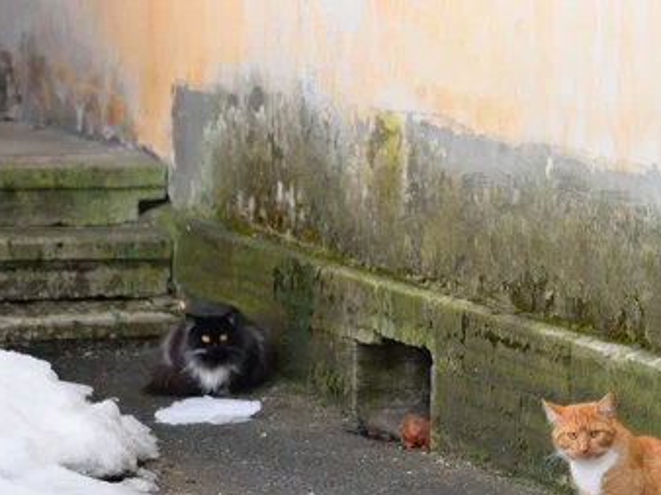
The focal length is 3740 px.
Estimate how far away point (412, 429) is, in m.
15.773
